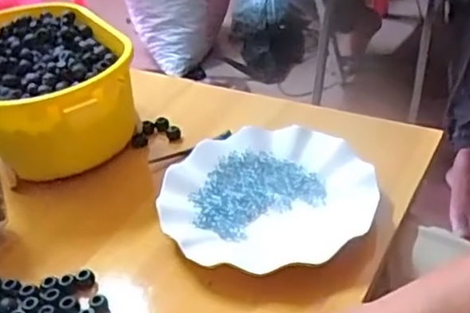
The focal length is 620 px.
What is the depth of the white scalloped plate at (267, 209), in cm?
53.7
